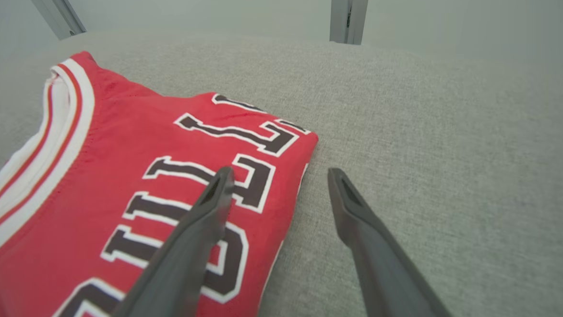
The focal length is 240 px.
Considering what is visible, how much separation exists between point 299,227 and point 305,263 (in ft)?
0.07

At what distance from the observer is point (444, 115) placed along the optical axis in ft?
0.64

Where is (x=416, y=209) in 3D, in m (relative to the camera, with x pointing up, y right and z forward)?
(-0.029, 0.077, 0.139)

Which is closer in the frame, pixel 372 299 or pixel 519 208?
pixel 372 299

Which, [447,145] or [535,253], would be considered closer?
[535,253]

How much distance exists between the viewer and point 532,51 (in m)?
0.42

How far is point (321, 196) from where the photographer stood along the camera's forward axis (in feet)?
0.49

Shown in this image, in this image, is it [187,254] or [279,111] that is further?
[279,111]

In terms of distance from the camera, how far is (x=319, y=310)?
109 millimetres

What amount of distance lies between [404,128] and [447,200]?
6.6 cm

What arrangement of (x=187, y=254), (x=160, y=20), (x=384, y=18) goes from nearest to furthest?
(x=187, y=254)
(x=384, y=18)
(x=160, y=20)

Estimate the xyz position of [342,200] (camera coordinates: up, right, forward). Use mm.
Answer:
(-15, 23, 89)

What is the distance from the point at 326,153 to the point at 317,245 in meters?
0.07

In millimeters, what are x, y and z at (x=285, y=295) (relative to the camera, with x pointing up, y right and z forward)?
(-65, 2, 114)

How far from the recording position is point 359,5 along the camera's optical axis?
1.592 feet

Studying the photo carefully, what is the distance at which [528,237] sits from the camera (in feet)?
0.41

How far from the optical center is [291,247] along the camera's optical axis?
0.422 ft

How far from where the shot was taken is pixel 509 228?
12.7cm

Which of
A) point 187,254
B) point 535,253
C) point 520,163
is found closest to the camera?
point 187,254

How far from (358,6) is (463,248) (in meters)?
0.52

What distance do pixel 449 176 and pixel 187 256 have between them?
159 mm

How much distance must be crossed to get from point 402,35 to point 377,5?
8.2cm

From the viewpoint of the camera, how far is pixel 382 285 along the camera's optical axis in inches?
2.50
